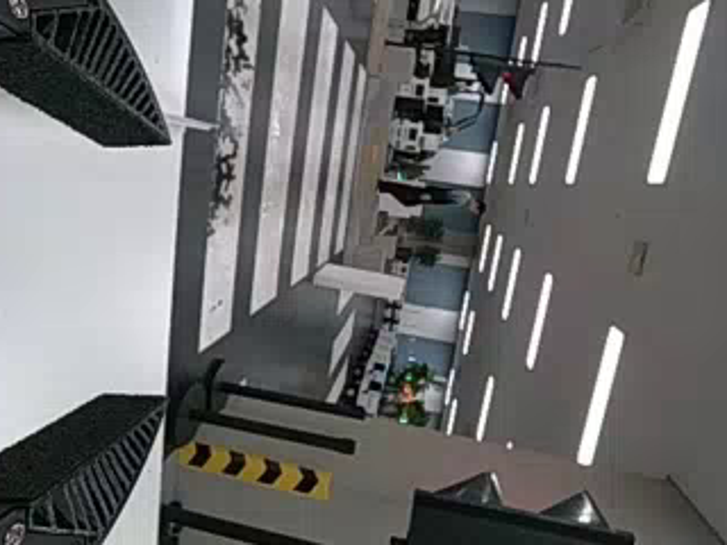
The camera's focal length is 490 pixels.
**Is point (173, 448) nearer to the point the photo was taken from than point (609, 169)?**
Yes.

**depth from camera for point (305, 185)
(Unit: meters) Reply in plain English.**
Somewhere near 4.11 m.

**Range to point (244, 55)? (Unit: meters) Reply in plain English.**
Around 2.48 m.

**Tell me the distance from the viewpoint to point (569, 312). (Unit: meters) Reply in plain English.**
5.33 m from the camera.

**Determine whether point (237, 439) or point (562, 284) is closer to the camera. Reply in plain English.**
That's point (237, 439).

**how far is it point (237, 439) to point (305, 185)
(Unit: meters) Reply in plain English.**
Estimated: 2.22 m.

